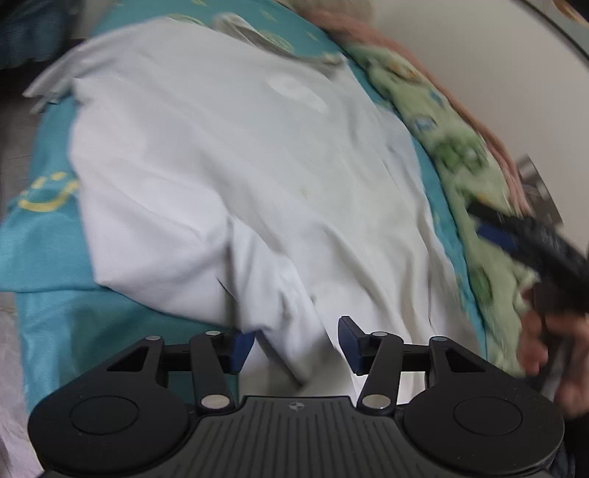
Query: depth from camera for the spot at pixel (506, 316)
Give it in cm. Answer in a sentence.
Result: The estimated depth of the spot at pixel (506, 316) from the camera is 40.4 centimeters.
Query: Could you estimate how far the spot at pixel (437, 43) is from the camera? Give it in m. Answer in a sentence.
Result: The camera is separated from the spot at pixel (437, 43) by 0.780 meters.
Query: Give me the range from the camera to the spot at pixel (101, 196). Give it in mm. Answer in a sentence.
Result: Seen from the camera, the spot at pixel (101, 196) lies at a depth of 146 millimeters.
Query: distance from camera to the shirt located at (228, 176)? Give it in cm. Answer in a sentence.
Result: The shirt located at (228, 176) is at a depth of 20.0 centimeters.
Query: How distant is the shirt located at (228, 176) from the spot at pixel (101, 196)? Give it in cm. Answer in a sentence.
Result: A string stretched from the spot at pixel (101, 196) to the shirt located at (228, 176) would measure 9.7 centimeters.
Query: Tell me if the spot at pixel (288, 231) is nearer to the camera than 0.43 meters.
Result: Yes.
